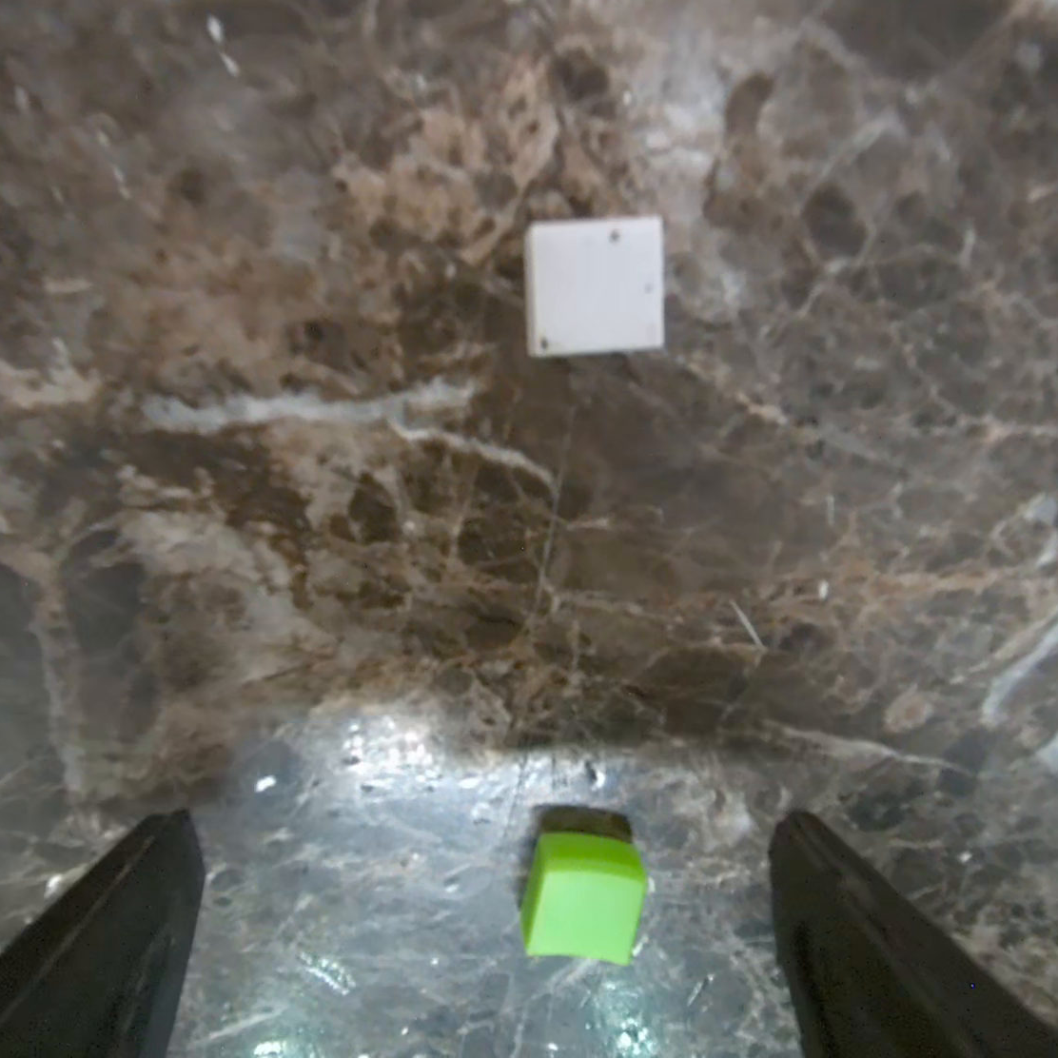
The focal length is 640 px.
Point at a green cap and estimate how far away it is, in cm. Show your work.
Location: (583, 897)
Edge pixels: (526, 891), (641, 904)
Size in the image = √((641 - 526)² + (904 - 891)²) = 116 px
True size ≈ 1.9 cm
Distance = focal length × true size / size in the image = 640 × 1.9 / 116 = 10.5 cm
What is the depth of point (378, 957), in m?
0.115
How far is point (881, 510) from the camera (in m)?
0.102
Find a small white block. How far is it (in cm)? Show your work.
Location: (590, 263)
Edge pixels: (527, 290), (662, 283)
Size in the image = √((662 - 527)² + (290 - 283)²) = 135 px
True size ≈ 1.8 cm
Distance = focal length × true size / size in the image = 640 × 1.8 / 135 = 8.5 cm
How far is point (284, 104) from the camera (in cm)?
8.5
